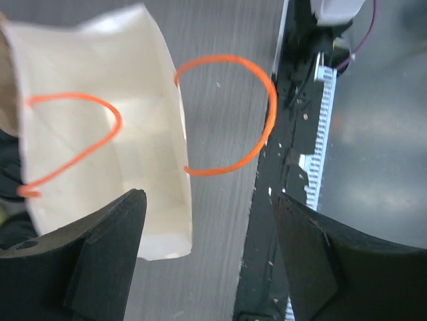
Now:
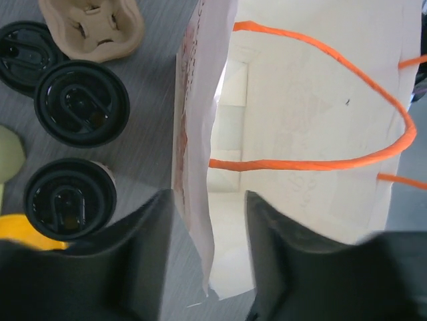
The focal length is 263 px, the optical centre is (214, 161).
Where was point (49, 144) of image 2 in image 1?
[24, 205]
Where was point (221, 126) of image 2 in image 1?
[157, 152]
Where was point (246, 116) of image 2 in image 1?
[176, 138]
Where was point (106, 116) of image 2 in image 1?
hidden
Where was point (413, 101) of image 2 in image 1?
[336, 76]
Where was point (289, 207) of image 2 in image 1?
[188, 208]
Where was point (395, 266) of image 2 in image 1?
on the gripper
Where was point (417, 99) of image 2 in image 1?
[340, 73]
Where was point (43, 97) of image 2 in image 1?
out of view
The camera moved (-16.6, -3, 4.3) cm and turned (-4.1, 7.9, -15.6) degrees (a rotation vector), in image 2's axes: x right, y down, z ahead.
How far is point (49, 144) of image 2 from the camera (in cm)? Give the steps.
In image 1: (24, 205)
Lens distortion: small
Corrected for the turn = (24, 205) rotated by (4.1, -7.9, 15.6) degrees = (-40, 126)
Parallax in x = -40 - 49 = -89 px
Pixels from centre = -40 - 214 = -254 px
Depth = (focal length * move right - pixels from centre * move ahead) / parallax = (263 * (-16.6) - (-254) * 4.3) / (-89) = (-4365.8 - (-1092.2)) / (-89) = -3273.6 / (-89) = 36.8 cm
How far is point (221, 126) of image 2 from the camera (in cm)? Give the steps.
In image 1: (157, 152)
Lens distortion: small
Corrected for the turn = (157, 152) rotated by (4.1, -7.9, 15.6) degrees = (125, 112)
Parallax in x = 125 - 221 = -96 px
Pixels from centre = 125 - 214 = -89 px
Depth = (focal length * move right - pixels from centre * move ahead) / parallax = (263 * (-16.6) - (-89) * 4.3) / (-96) = (-4365.8 - (-382.7)) / (-96) = -3983.1 / (-96) = 41.5 cm
